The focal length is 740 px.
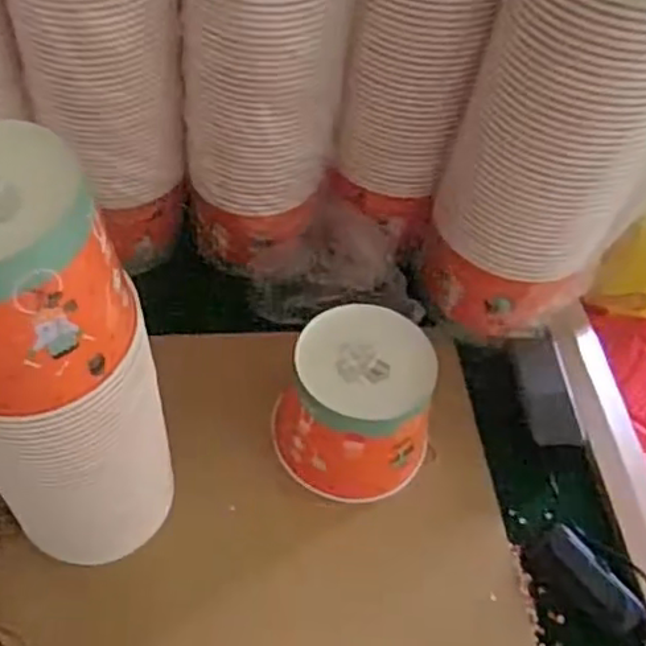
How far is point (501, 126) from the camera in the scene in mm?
713

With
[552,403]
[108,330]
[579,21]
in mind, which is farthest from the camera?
[552,403]

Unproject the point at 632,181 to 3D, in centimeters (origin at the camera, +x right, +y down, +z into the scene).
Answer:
(27.9, -13.2, 74.5)

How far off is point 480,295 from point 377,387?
0.21 m

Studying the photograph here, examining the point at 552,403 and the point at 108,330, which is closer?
the point at 108,330

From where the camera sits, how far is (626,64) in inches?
24.08

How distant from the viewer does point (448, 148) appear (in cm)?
78.6

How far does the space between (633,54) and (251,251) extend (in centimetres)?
42.0

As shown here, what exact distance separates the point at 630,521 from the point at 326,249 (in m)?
0.41

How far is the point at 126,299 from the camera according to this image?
1.635ft

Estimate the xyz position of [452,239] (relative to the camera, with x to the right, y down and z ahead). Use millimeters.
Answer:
(131, -88, 814)

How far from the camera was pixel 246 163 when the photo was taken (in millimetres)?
761

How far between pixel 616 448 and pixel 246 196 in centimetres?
46.0

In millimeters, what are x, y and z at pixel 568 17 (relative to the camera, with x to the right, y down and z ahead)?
(190, -243, 630)

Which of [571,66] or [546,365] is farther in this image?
[546,365]

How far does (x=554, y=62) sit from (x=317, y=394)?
342 mm

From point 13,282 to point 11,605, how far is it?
412mm

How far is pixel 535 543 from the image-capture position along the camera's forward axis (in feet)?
2.50

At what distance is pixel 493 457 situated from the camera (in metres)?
0.81

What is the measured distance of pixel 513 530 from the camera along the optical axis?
2.534 feet

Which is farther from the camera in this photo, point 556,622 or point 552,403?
point 552,403

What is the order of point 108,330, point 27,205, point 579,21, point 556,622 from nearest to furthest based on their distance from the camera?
point 27,205, point 108,330, point 579,21, point 556,622

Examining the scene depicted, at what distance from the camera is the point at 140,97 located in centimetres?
71.7
